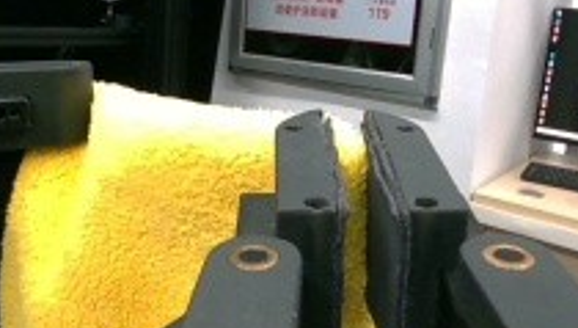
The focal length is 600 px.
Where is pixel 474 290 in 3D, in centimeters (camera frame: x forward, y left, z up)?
(6.7, -2.0, -1.4)

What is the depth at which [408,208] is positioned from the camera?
0.257 ft

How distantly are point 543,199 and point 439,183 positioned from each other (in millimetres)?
1362

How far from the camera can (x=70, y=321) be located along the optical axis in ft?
0.530

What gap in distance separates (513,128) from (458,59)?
31.2cm

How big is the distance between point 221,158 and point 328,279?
6.0 centimetres

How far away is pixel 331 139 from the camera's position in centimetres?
10.6

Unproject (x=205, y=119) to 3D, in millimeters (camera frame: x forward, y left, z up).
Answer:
(145, 20, 11)

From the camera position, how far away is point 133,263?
0.485 ft

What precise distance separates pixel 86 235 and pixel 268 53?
148.5 centimetres

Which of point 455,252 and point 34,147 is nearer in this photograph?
point 455,252

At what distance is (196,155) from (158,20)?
4.462 feet

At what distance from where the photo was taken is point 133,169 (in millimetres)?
148

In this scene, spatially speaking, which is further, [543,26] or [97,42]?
[543,26]

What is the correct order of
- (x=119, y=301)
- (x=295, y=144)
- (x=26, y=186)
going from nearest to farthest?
(x=295, y=144)
(x=119, y=301)
(x=26, y=186)

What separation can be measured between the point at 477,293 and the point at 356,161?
5.0 cm

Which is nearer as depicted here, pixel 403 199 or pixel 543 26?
pixel 403 199

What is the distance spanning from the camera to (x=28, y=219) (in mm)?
178

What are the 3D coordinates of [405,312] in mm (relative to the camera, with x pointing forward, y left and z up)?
(81, -16, -20)

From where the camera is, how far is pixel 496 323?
2.41 inches

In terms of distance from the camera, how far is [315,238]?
0.256 ft

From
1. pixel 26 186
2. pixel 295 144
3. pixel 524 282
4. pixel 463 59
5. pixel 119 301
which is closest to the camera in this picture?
pixel 524 282

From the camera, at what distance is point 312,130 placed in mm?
108
